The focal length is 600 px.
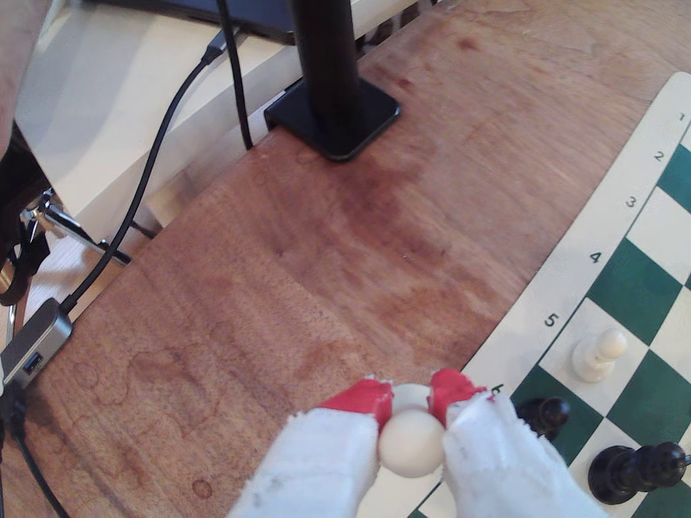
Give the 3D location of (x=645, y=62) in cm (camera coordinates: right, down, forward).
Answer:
(17.1, -11.6, 28.5)

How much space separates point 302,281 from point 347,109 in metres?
0.078

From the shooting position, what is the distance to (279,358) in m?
0.228

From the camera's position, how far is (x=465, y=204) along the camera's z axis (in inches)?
9.90

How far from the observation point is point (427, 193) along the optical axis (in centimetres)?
25.5

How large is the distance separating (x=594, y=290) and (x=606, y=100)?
0.111 metres

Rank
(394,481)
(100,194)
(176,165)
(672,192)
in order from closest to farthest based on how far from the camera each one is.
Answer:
(394,481)
(672,192)
(100,194)
(176,165)

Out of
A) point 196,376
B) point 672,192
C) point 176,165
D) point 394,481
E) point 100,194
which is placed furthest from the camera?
point 176,165

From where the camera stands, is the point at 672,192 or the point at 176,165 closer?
the point at 672,192

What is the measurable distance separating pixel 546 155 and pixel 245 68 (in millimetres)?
158

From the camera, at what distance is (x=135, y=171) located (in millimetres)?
288

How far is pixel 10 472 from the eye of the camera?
8.38 inches

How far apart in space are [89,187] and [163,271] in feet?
0.253

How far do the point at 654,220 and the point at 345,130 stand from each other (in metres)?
0.149

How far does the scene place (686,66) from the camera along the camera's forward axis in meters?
0.283

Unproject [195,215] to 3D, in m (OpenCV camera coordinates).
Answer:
(-0.068, -0.020, 0.258)

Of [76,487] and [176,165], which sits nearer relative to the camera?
[76,487]

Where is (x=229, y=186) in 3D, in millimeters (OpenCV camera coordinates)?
(-53, -33, 263)

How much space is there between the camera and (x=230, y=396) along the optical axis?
223 mm

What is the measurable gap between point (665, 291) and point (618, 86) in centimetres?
12.0

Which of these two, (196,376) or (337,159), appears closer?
(196,376)

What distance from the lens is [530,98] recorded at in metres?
0.275

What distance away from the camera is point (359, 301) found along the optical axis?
23.6 cm
